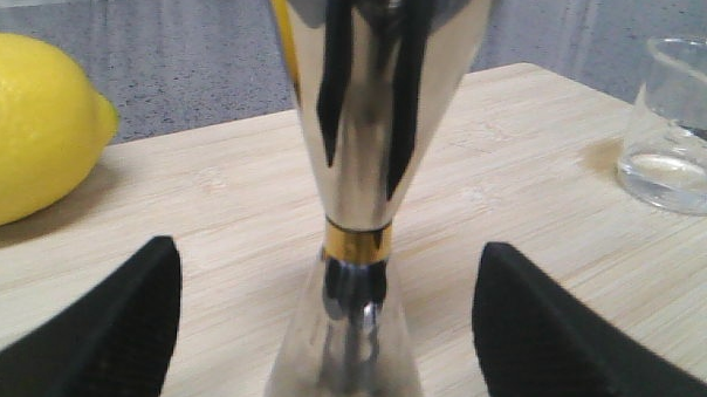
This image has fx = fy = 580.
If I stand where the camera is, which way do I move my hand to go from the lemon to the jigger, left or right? Right
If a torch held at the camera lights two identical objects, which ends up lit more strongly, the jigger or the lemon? The jigger
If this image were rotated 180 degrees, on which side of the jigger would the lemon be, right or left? Right
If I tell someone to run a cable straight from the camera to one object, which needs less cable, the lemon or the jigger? The jigger
